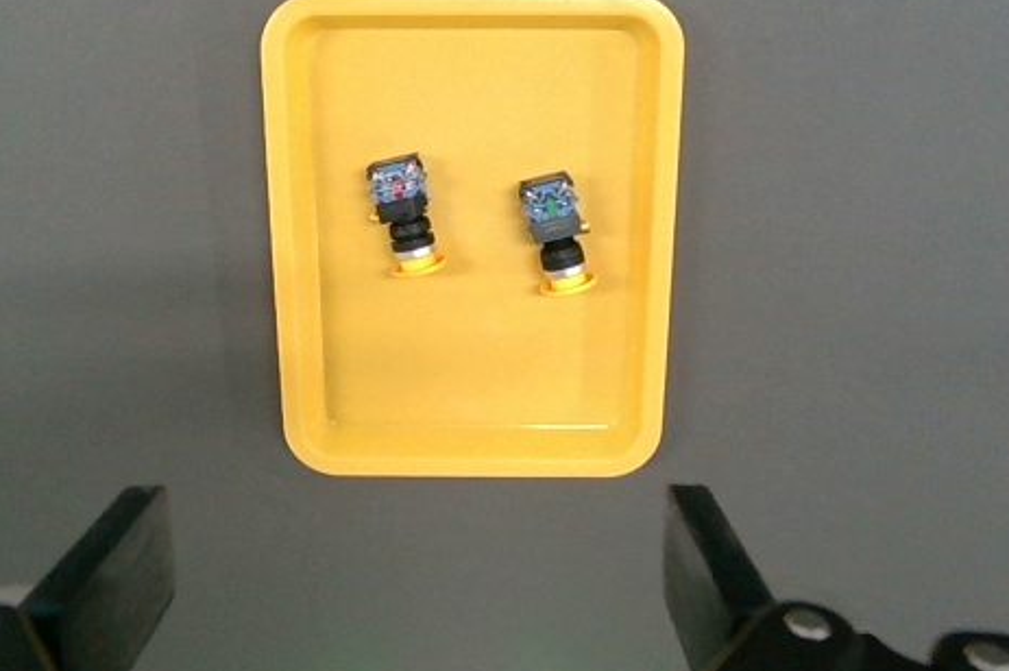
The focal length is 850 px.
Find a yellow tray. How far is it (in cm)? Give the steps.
Position in the image: (467, 373)
Edge pixels: (273, 234), (672, 234)
Span in pixels = 672 − 273 = 399 px
Actual span ≈ 26.2 cm
Distance = focal length × actual span ÷ span in pixels = 850 × 26.2 ÷ 399 = 55.8 cm
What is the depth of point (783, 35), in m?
0.54
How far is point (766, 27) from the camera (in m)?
0.54
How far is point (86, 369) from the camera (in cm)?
61.6
